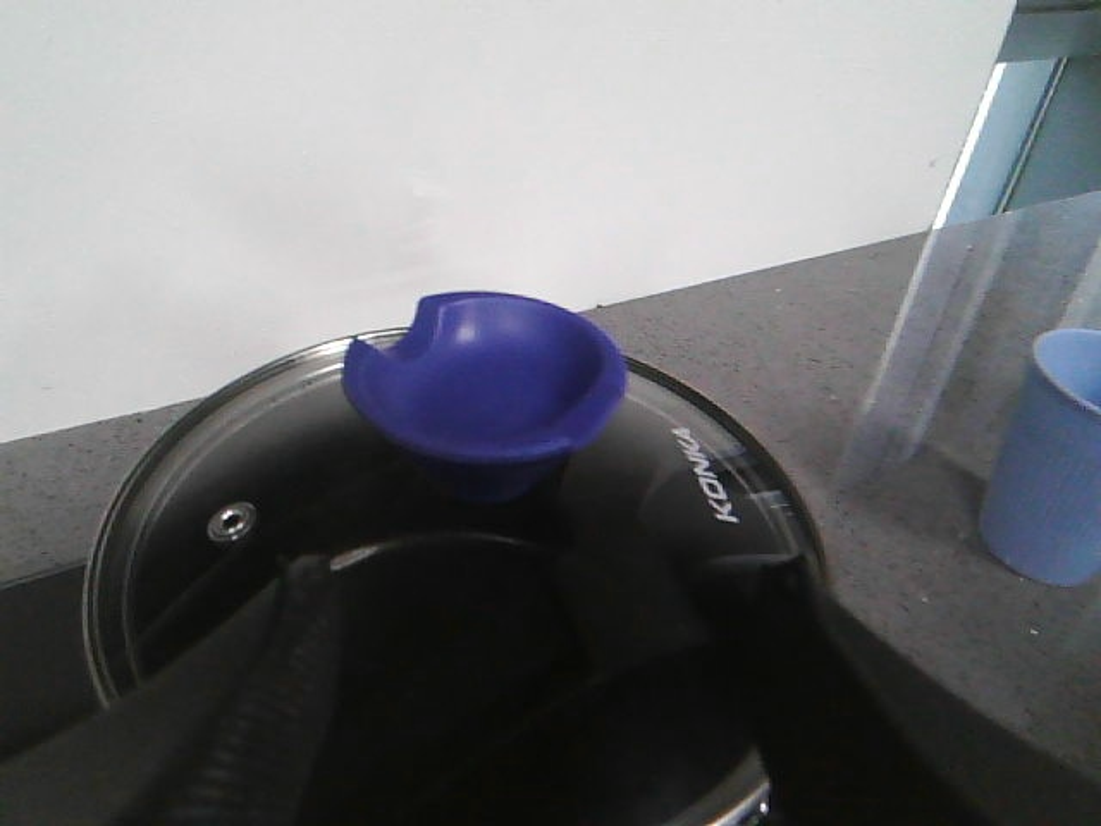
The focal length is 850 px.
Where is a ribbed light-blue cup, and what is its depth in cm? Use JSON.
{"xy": [1041, 508], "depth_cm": 38.9}
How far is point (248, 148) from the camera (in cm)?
38.4
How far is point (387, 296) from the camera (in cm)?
47.1
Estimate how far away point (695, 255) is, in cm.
59.6
